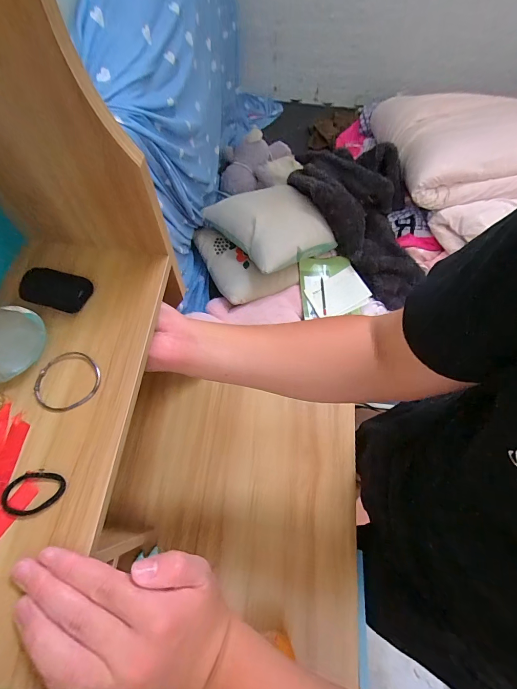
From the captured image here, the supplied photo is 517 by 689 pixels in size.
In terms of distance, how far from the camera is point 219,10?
1.052 meters

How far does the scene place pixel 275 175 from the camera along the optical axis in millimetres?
1308

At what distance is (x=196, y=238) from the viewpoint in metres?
1.136

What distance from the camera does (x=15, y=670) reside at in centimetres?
22.9

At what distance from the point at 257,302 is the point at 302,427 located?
1.628 feet

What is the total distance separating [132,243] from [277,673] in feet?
1.318

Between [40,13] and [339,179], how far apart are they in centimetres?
103.9

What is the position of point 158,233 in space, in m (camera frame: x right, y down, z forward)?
(-0.104, -0.117, 0.345)

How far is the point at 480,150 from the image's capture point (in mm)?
1065

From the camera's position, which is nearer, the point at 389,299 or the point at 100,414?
the point at 100,414

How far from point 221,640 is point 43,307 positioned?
336mm

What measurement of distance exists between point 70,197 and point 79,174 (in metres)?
0.031

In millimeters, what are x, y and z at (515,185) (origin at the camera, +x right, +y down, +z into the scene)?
(813, -504, 1041)

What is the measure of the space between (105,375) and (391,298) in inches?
38.81

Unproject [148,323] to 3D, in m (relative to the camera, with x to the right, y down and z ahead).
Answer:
(-0.116, -0.022, 0.348)

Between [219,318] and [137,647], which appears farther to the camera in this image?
[219,318]

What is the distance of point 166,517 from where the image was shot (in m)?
0.603

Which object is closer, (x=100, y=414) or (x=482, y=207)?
(x=100, y=414)

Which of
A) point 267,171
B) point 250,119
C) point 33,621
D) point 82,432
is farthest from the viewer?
point 250,119

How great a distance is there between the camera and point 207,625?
258 millimetres

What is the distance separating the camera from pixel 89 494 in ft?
0.908

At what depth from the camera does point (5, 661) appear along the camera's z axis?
0.230m

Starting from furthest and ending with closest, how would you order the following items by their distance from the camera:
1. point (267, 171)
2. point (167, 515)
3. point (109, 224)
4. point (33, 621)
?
1. point (267, 171)
2. point (167, 515)
3. point (109, 224)
4. point (33, 621)
